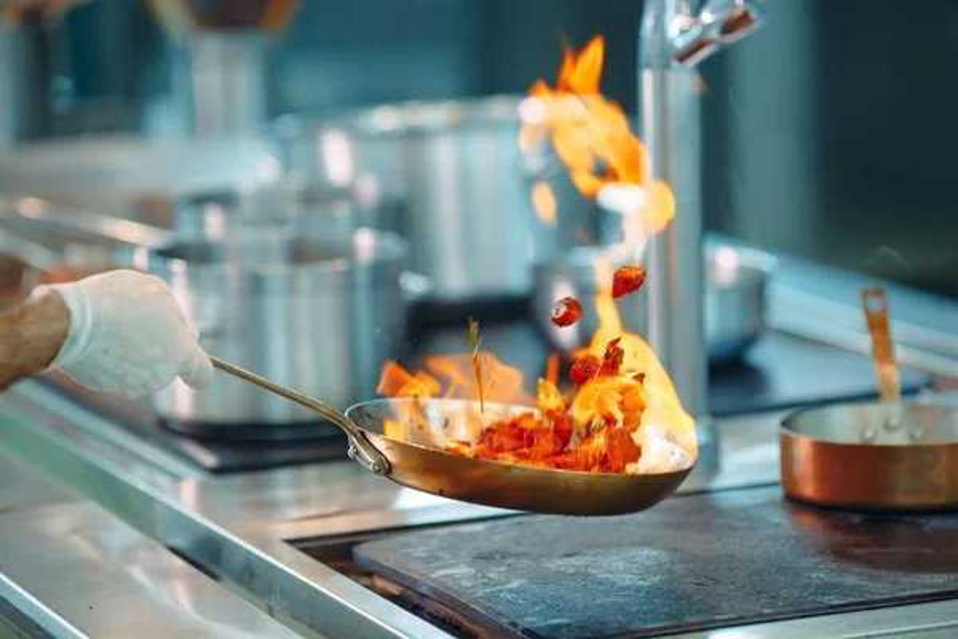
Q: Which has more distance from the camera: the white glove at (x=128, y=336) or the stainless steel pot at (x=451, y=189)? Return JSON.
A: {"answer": "stainless steel pot"}
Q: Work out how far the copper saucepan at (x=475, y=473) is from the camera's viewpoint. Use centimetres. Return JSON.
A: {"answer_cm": 214}
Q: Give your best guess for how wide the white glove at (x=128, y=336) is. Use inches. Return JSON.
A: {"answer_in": 4}
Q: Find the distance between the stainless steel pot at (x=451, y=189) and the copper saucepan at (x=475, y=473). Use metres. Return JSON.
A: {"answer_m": 1.14}
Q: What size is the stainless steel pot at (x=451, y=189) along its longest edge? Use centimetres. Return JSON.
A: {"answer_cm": 39}
